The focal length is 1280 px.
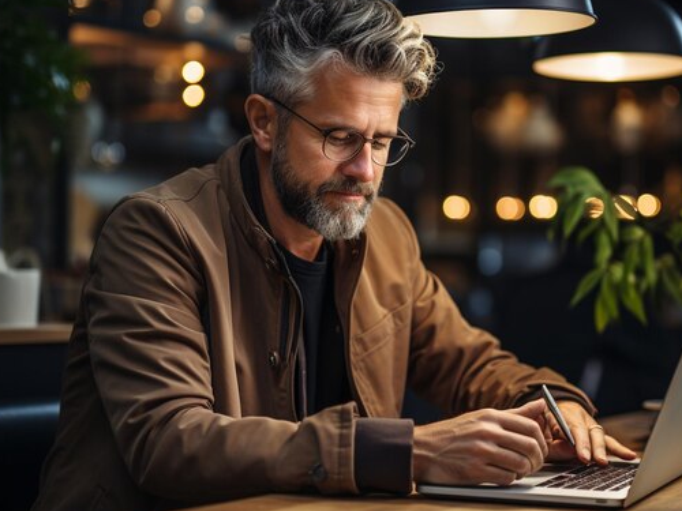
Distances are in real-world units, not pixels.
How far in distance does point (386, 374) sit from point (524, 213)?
25.1 ft

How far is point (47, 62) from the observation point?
13.0 feet

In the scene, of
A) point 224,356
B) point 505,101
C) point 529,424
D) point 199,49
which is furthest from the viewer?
point 505,101

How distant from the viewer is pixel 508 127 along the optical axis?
9630mm

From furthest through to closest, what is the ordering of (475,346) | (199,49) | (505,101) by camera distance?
(505,101)
(199,49)
(475,346)

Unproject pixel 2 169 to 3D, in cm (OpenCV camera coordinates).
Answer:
(-105, -27, 397)

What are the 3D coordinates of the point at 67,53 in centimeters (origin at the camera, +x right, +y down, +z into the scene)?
(-86, -63, 404)

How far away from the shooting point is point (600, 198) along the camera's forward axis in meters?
2.55

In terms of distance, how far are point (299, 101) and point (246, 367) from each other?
0.48 meters

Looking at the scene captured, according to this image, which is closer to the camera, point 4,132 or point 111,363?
point 111,363

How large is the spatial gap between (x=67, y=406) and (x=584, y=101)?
813 centimetres

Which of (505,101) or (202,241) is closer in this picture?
(202,241)

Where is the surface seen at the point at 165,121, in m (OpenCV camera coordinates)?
(-0.99, -0.76, 7.27)

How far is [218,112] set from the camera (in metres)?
7.41

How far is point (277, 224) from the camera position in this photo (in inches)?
93.5

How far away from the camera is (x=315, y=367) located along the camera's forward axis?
7.70ft

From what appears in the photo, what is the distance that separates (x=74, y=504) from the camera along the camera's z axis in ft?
6.67

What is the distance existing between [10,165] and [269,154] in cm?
196

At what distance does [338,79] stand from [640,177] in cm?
754

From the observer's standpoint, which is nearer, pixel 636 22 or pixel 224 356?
pixel 224 356

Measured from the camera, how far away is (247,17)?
725 centimetres

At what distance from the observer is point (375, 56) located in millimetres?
2220

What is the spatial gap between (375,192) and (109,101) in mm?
5220
